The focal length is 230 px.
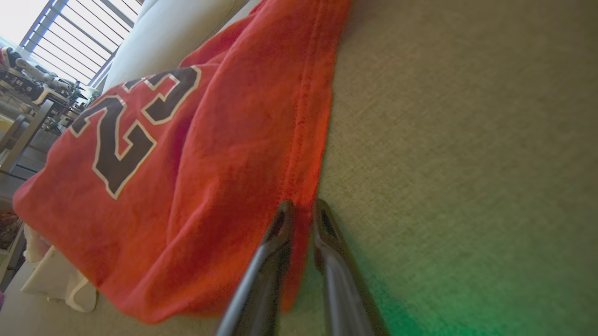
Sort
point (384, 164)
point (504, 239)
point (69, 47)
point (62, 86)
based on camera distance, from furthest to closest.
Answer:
point (69, 47) > point (62, 86) > point (384, 164) > point (504, 239)

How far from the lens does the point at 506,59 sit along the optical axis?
80 mm

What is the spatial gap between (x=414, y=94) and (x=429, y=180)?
0.125 feet

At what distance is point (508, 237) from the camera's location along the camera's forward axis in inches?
2.52

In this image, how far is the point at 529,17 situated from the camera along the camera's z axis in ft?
0.267

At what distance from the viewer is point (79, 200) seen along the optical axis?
130mm

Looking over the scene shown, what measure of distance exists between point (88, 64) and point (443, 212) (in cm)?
399.3

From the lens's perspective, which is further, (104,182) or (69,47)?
(69,47)

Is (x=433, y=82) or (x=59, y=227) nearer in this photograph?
(x=433, y=82)

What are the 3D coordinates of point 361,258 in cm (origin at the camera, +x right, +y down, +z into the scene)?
(2.2, 3.2, 8.3)

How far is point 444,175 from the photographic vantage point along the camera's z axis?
0.259ft

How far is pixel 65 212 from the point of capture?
12.9cm

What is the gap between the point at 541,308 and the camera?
55 mm

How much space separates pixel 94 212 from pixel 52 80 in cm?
295.1

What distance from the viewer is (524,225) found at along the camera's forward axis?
0.206 ft

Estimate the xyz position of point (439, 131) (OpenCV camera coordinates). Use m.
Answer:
(0.052, -0.013, 0.086)

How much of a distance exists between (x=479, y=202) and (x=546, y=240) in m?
0.018

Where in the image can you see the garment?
[210,187]
